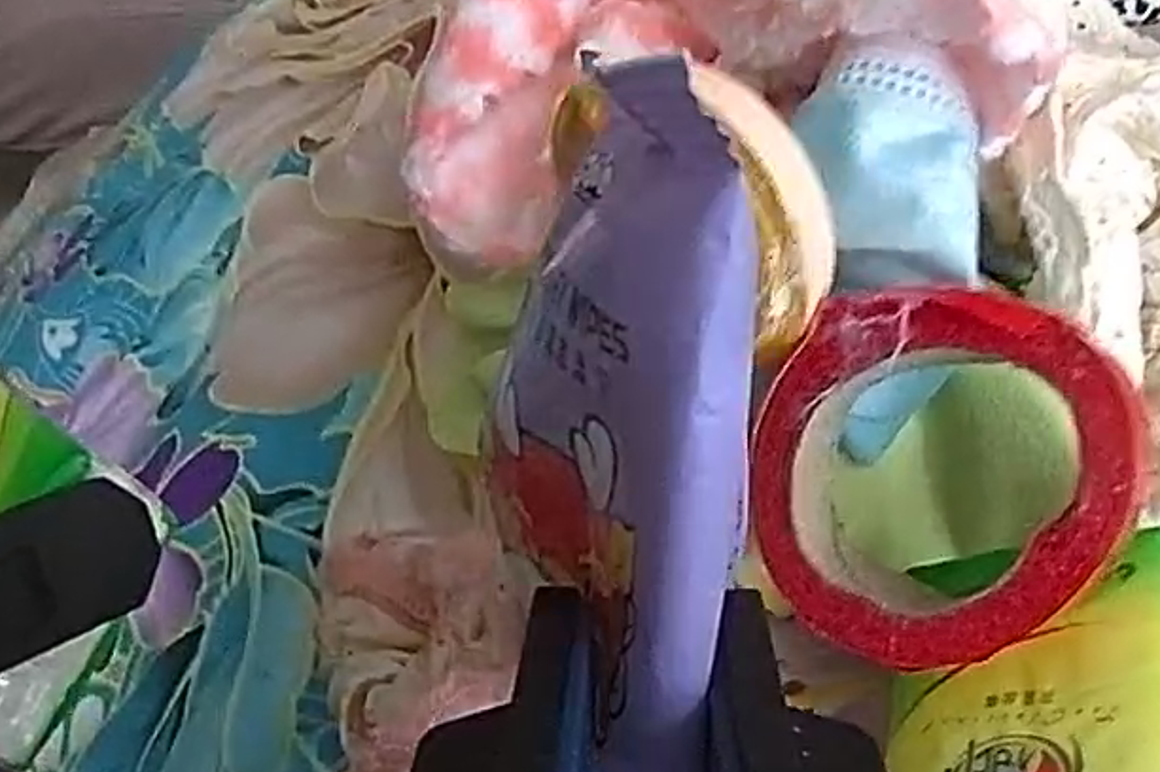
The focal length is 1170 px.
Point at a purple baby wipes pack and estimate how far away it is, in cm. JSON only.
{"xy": [634, 341], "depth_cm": 10.6}
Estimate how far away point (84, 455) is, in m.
0.154
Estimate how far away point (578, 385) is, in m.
0.114
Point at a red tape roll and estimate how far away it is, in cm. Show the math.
Pixel: (856, 333)
Edge pixels: (949, 288), (949, 665)
Apparent size = 665 - 288 = 377 px
Actual size ~ 5.2 cm
Depth = focal length * actual size / apparent size = 1170 * 5.2 / 377 = 16.1 cm
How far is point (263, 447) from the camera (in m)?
0.315
